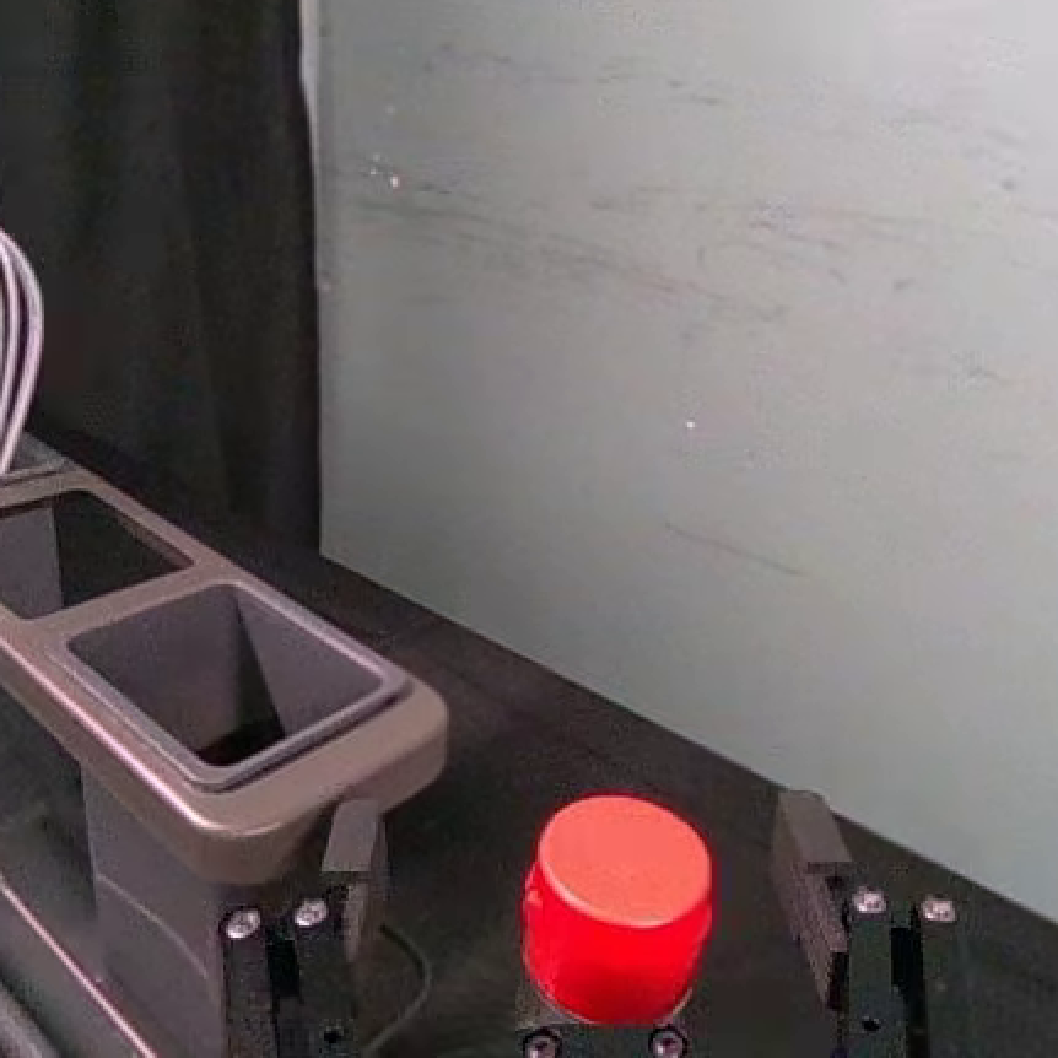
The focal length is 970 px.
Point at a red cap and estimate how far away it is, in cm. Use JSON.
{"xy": [619, 897], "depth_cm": 14.8}
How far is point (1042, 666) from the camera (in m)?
0.644
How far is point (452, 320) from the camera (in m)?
0.868
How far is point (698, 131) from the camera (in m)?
0.686
